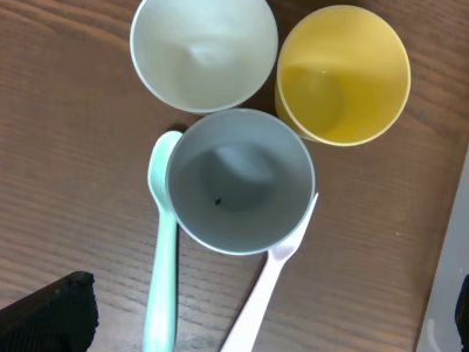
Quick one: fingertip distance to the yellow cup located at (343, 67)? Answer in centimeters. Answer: It measures 21 cm.
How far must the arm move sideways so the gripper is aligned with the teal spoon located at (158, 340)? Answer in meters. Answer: Looks like 0.08 m left.
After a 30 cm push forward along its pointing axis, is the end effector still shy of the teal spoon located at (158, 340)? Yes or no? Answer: No
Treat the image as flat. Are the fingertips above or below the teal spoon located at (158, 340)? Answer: In the image, the fingertips are above the teal spoon located at (158, 340).
